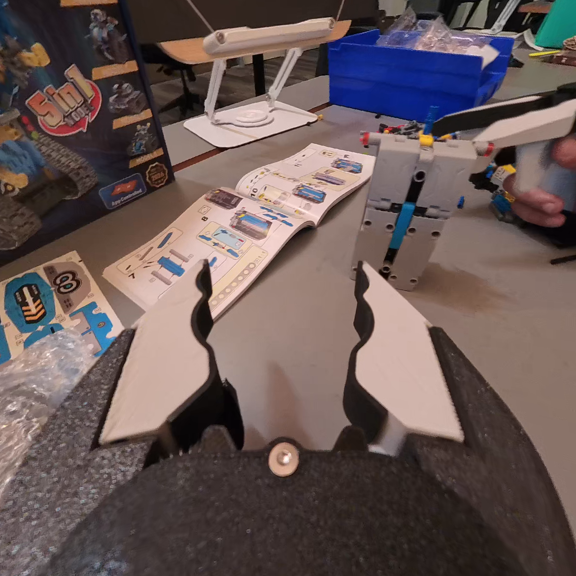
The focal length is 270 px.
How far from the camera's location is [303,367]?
191 mm

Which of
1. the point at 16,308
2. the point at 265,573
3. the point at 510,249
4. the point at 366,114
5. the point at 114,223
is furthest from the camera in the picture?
the point at 366,114

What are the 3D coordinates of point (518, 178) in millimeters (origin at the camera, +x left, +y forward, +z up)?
(-185, 214, 88)

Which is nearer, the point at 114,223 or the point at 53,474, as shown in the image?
the point at 53,474

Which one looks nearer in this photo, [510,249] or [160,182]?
[510,249]

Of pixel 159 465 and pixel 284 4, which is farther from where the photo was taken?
pixel 284 4

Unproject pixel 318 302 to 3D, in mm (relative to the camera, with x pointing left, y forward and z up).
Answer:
(-26, 228, -13)

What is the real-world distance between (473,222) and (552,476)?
24.3 centimetres

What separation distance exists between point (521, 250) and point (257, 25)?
0.424m

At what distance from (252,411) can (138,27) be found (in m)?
0.410

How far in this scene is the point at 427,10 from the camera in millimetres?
4363

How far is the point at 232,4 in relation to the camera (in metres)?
0.332

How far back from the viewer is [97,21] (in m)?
0.227

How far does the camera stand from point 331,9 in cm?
40.7

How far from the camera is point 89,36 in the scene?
22.8 centimetres

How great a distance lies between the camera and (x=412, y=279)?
22.5cm

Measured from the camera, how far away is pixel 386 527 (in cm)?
4.3

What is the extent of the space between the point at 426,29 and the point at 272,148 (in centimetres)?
39.0

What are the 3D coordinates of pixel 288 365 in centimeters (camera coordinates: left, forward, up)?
(0.0, 19.2, -5.6)

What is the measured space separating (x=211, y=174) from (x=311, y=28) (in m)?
0.253

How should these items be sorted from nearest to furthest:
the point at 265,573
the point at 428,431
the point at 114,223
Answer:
1. the point at 265,573
2. the point at 428,431
3. the point at 114,223

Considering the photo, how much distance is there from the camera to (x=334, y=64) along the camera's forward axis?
0.524 metres

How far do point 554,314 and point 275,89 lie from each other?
56.4cm
